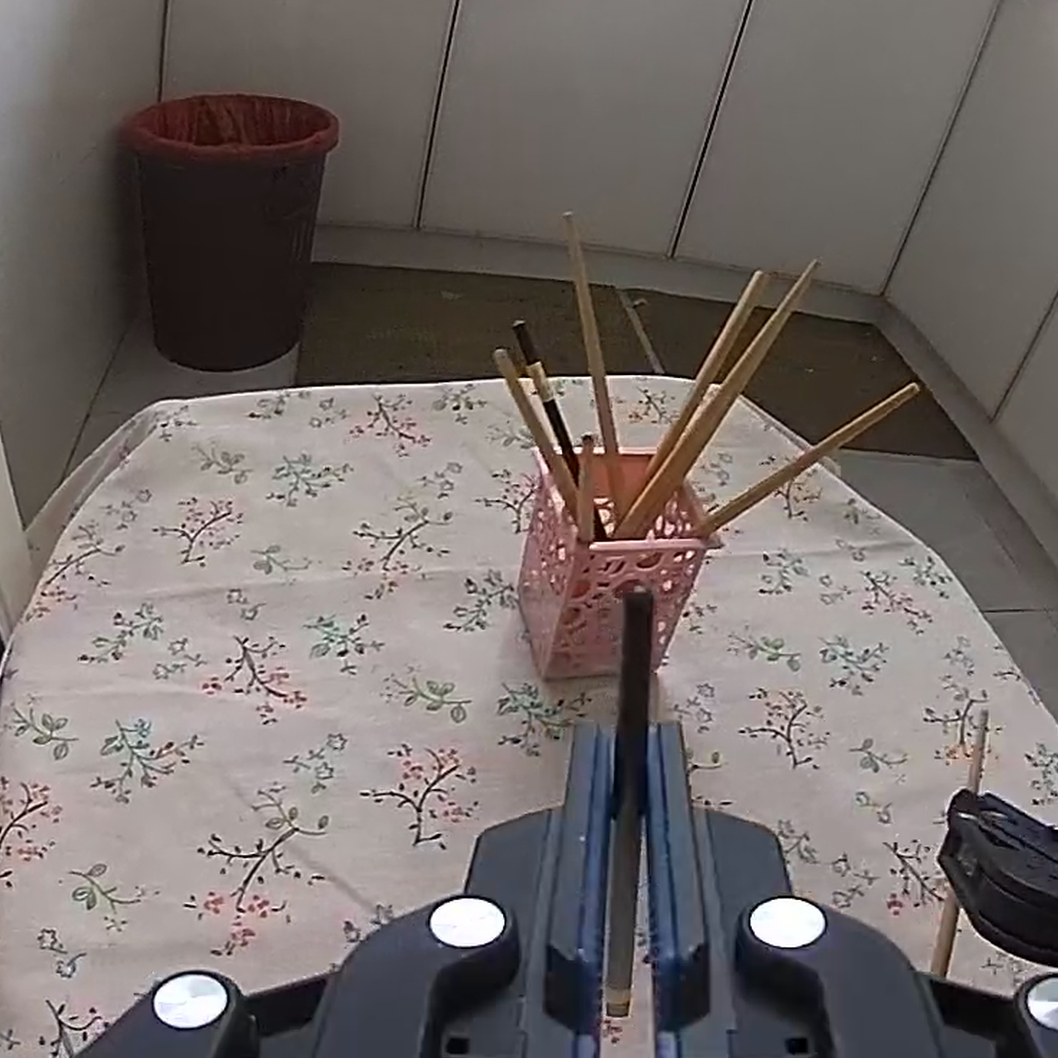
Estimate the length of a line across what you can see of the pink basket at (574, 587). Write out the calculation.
Physical span ≈ 9.0 cm
Edges: (522, 566), (690, 593)
Span in the image = √((690 − 522)² + (593 − 566)²) = 170 px
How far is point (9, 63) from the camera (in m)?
0.505
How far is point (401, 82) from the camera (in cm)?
107.3
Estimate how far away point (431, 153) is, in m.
1.159
